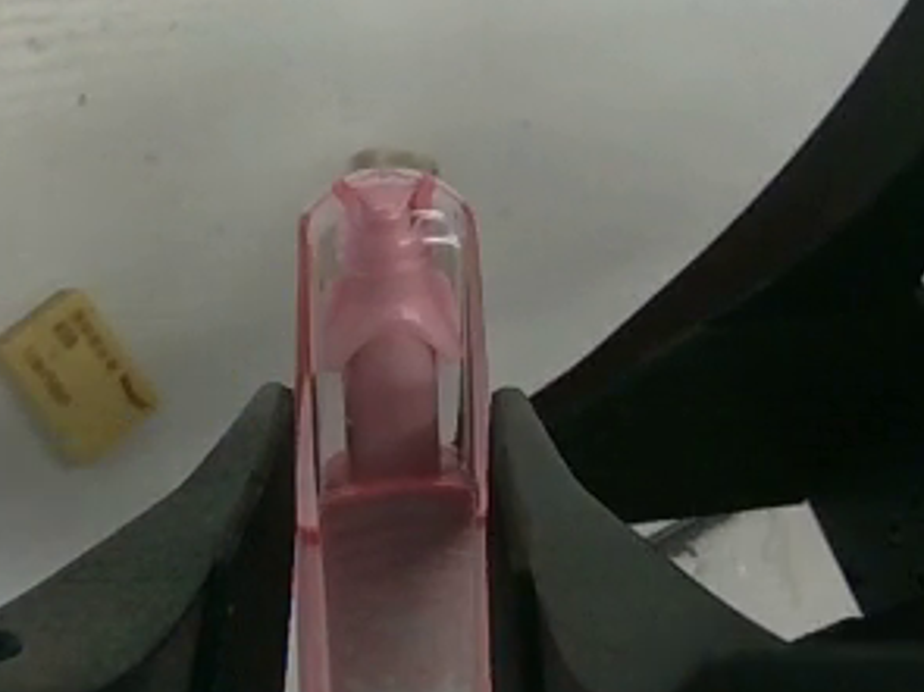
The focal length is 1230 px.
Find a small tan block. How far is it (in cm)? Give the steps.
Position in the image: (70, 374)
Endpoints: (28, 315), (119, 442)
Span in pixels = sqrt((119 - 28)^2 + (442 - 315)^2) = 156 px
Physical span: about 3.3 cm
Distance from the camera = focal length * physical span / span in pixels = 1230 * 3.3 / 156 = 26.0 cm
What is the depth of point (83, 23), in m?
0.27
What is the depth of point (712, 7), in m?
0.41
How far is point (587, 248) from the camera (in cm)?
36.8
